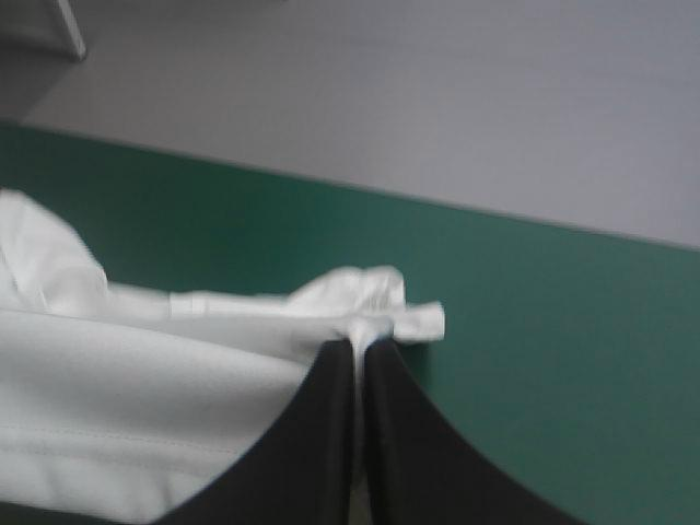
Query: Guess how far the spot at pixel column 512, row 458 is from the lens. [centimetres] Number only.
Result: 47.8
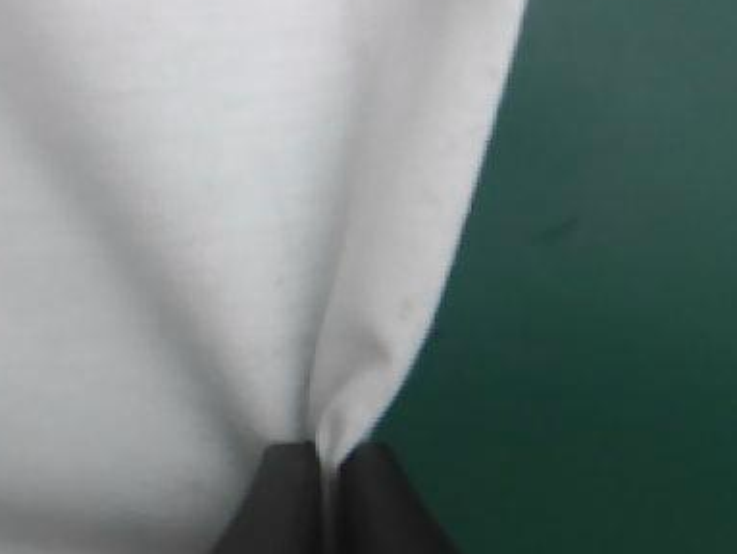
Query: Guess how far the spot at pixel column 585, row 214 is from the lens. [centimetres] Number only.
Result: 18.1
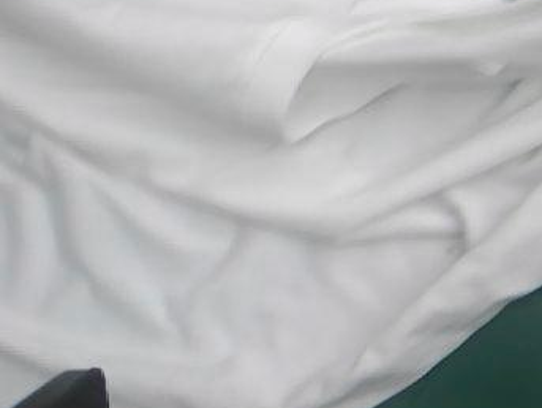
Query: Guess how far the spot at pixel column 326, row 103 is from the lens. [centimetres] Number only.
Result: 35.6
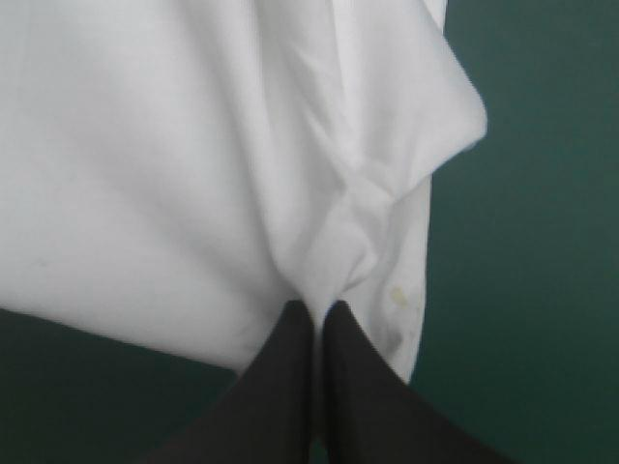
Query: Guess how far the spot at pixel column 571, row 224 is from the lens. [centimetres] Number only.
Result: 21.3
